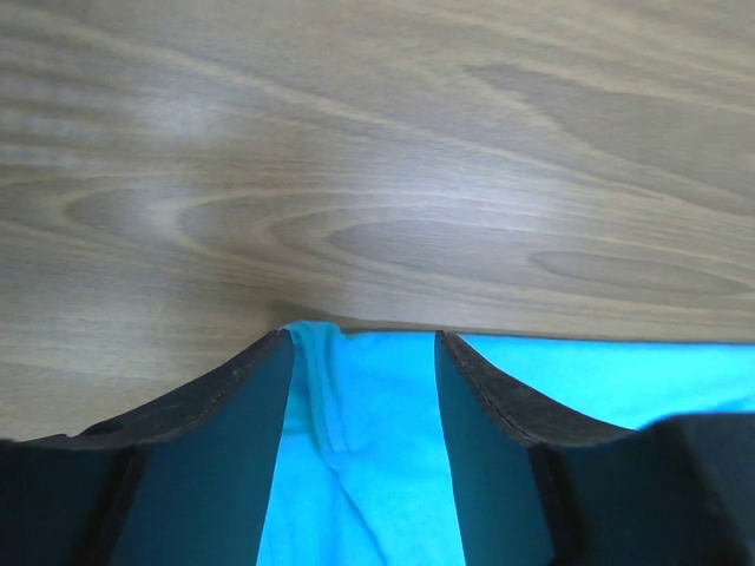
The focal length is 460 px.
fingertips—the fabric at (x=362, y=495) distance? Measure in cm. 10.0 centimetres
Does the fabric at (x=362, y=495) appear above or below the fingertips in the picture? below
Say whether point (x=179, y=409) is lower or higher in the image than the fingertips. lower
